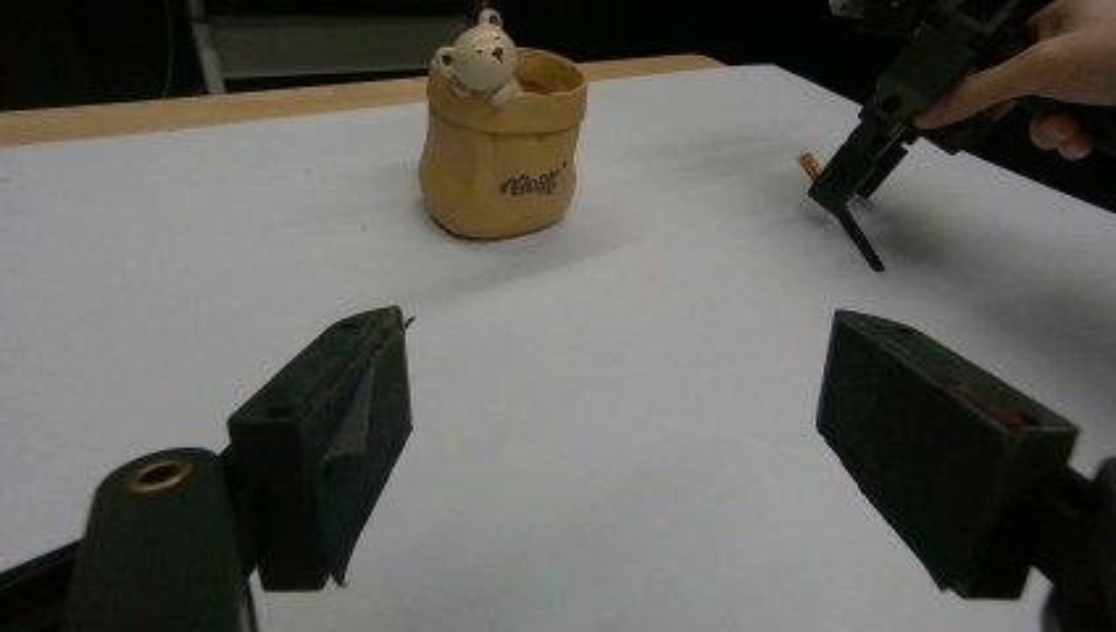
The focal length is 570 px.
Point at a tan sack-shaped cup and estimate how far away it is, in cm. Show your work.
Location: (498, 175)
Edge pixels: (427, 136), (571, 150)
Size in pixels = sqrt((571 - 427)**2 + (150 - 136)**2) = 145 px
Actual size ~ 7.2 cm
Distance from the camera = focal length * actual size / size in pixels = 570 * 7.2 / 145 = 28.3 cm
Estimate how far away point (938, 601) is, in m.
0.186
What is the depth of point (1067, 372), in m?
0.290
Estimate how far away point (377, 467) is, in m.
0.087
